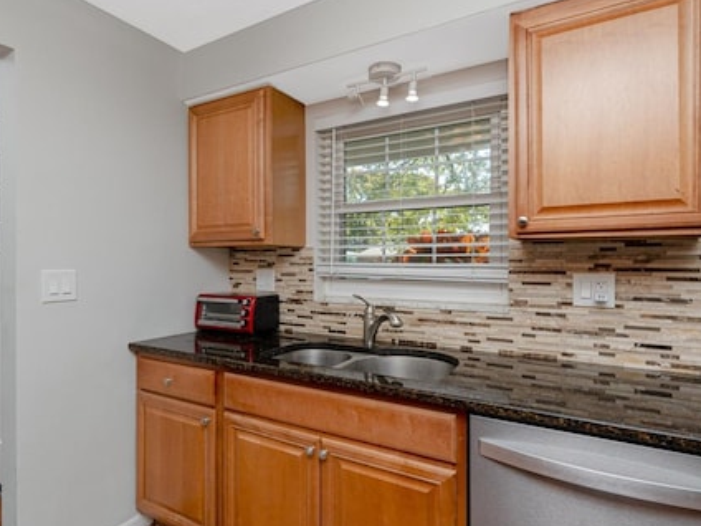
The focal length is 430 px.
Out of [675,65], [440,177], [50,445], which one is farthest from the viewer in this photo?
[440,177]

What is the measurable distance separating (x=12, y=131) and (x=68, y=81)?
12.9 inches

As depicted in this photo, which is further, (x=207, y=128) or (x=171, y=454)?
(x=207, y=128)

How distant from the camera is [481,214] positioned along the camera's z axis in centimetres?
201

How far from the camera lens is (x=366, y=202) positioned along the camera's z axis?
229cm

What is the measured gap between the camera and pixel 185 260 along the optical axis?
228 centimetres

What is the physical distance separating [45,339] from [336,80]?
65.9 inches

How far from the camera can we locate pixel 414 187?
7.14ft

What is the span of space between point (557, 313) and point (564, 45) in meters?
0.95

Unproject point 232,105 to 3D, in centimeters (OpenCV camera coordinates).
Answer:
(-60, -79, 218)

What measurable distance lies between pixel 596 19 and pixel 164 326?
2143 mm

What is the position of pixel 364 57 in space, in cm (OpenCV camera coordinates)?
(5, -83, 180)

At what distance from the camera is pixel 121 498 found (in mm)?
1872

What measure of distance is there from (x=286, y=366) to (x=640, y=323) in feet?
4.26

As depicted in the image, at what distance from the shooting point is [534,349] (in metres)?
1.76

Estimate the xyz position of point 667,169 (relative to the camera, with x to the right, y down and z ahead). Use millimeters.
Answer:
(916, -266, 1326)

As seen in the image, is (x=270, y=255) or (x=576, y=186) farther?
(x=270, y=255)

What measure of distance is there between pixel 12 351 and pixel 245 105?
1477mm

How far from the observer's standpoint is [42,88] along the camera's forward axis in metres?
1.66

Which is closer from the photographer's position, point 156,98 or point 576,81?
point 576,81

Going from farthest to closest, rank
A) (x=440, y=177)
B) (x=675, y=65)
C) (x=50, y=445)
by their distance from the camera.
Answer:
(x=440, y=177)
(x=50, y=445)
(x=675, y=65)

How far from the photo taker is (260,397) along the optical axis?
1.58 m

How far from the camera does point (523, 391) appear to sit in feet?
4.21
